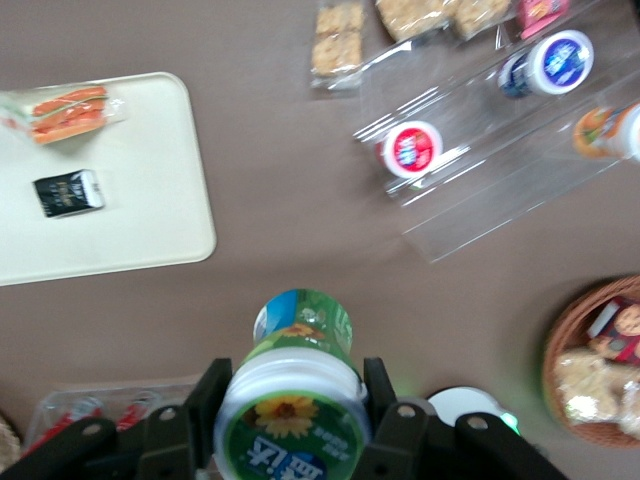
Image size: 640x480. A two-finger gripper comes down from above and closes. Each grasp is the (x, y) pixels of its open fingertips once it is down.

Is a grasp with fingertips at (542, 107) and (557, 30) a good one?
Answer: Yes

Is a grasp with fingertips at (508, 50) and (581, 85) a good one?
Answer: Yes

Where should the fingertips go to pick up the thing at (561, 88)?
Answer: [[538, 30], [553, 105]]

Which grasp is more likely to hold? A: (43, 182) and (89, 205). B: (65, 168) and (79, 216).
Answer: B

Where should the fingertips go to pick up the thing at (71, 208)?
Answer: [[64, 167], [82, 217]]

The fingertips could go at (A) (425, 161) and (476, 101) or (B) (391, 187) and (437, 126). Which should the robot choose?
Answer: B

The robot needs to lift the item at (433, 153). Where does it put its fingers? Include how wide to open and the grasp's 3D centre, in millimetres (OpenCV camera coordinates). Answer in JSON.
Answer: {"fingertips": [[403, 184], [407, 113]], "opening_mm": 75, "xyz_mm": [87, -98, 414]}

